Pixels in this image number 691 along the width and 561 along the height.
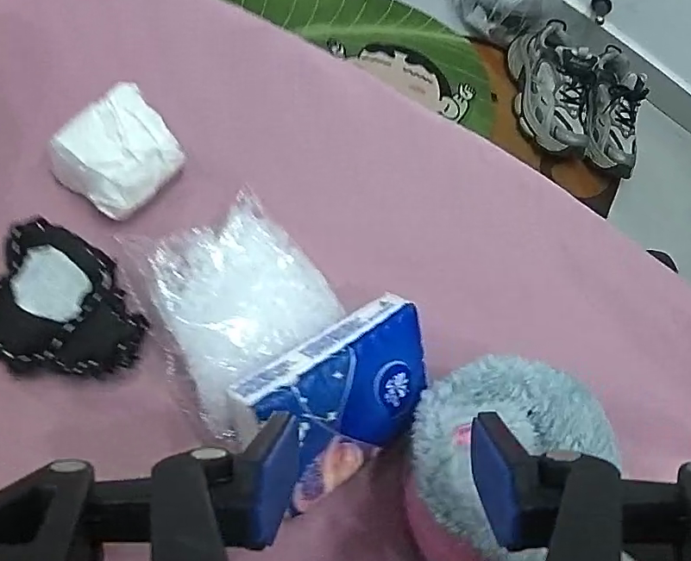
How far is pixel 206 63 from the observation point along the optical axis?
0.925 ft

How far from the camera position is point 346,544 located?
0.218 meters

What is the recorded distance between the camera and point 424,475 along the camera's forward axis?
0.625 feet

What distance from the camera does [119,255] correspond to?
0.232 m

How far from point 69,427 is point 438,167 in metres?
0.200

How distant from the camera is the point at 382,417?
0.217 m

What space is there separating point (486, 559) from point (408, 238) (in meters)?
0.144

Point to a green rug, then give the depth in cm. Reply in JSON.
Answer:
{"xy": [361, 19], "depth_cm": 99.0}

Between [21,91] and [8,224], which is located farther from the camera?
[21,91]

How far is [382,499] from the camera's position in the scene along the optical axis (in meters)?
0.230

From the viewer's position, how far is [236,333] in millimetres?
211

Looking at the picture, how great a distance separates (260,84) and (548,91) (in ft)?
2.623

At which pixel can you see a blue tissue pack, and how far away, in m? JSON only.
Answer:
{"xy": [343, 381], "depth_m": 0.203}

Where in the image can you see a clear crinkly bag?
(240,295)

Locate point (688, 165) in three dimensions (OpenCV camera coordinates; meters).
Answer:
(0.703, -0.239, 1.172)

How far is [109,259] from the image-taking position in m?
0.227

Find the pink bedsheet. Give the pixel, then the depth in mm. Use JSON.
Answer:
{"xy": [481, 234], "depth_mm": 293}

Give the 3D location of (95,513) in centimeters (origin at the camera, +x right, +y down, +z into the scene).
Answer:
(-4.0, 3.6, 9.1)

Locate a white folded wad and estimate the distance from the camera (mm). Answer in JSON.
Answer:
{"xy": [119, 152], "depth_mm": 226}

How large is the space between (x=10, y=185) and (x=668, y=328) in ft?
1.046

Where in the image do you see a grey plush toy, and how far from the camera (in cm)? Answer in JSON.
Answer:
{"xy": [524, 407], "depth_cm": 20.5}

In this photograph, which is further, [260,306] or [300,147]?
[300,147]
